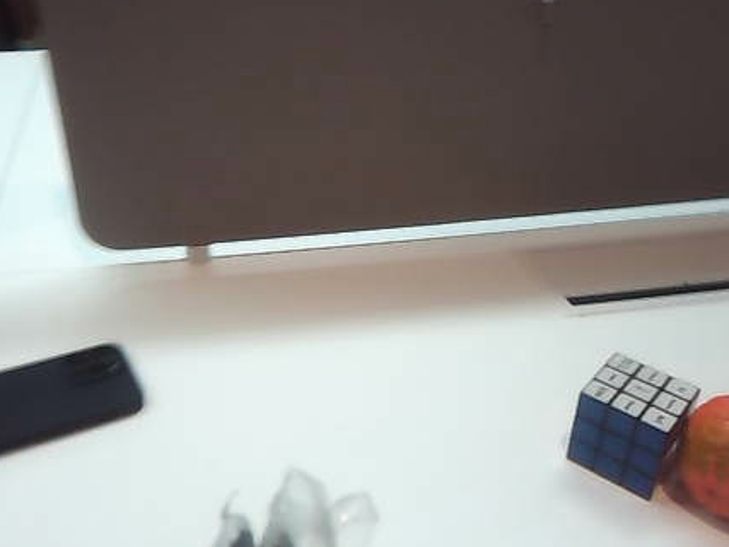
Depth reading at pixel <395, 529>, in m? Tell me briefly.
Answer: That's 0.475 m.
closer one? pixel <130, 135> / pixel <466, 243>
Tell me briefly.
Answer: Pixel <130, 135>, by the look of it.
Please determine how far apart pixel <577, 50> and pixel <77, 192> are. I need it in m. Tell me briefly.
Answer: About 0.457 m.
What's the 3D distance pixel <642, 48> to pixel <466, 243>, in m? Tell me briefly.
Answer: About 0.240 m, straight-line.
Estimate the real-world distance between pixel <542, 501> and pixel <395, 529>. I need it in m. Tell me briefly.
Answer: They're about 0.097 m apart.
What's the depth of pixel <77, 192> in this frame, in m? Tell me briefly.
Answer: About 0.656 m from the camera.
